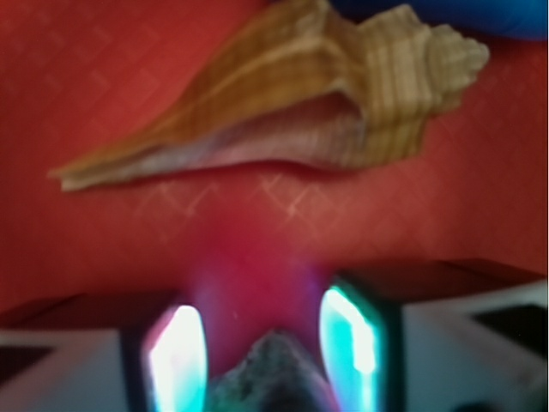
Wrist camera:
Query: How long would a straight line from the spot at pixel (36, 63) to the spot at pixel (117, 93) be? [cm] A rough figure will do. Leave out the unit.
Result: 2
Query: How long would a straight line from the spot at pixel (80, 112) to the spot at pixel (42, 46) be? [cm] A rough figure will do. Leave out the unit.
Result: 2
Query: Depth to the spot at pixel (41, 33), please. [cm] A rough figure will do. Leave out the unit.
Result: 6
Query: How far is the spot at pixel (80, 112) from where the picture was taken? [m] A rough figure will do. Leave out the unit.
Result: 0.06
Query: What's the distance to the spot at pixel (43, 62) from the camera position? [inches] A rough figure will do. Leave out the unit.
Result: 2
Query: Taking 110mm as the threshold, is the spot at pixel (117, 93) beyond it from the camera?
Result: No.
